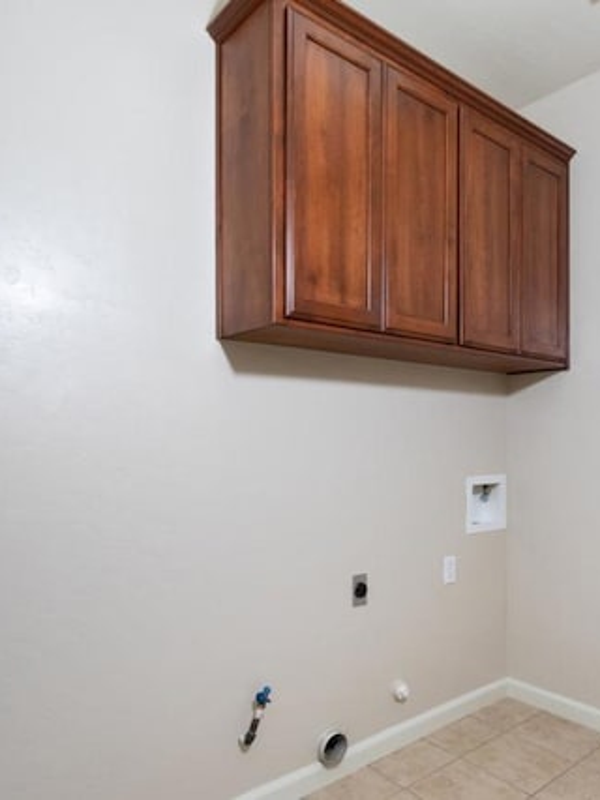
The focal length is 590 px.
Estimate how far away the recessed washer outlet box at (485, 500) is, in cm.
277.9
